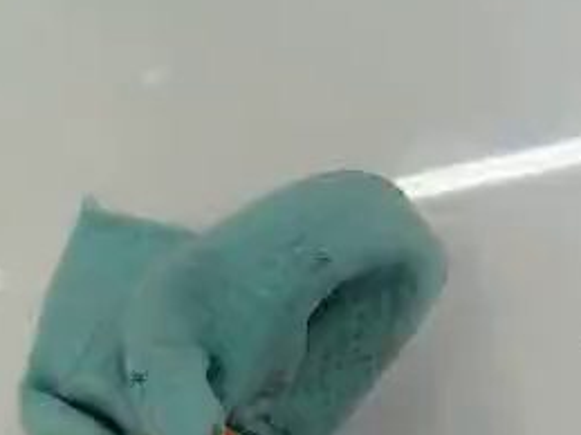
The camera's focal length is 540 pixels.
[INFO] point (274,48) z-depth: 0.316 meters.
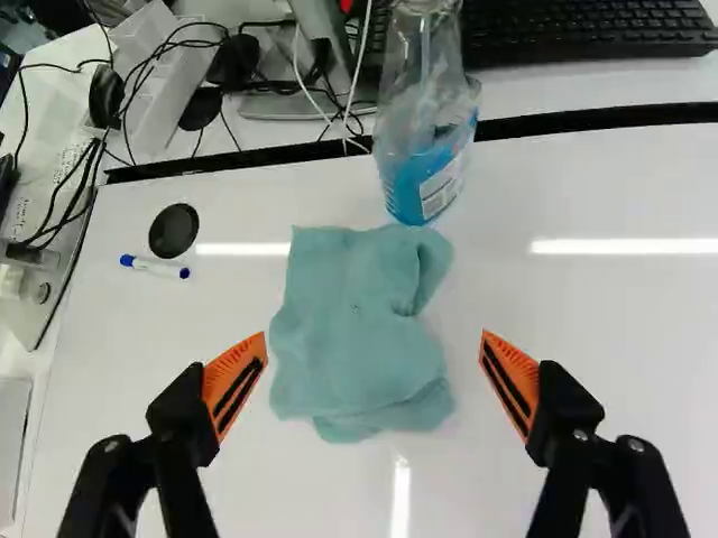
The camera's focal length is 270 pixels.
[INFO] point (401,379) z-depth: 0.249 meters.
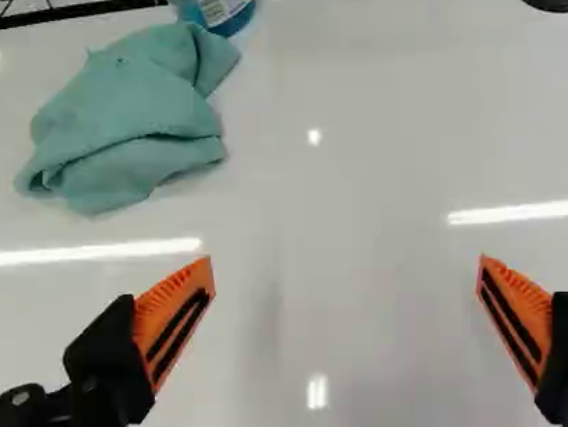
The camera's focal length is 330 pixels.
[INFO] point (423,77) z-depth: 0.349 meters.
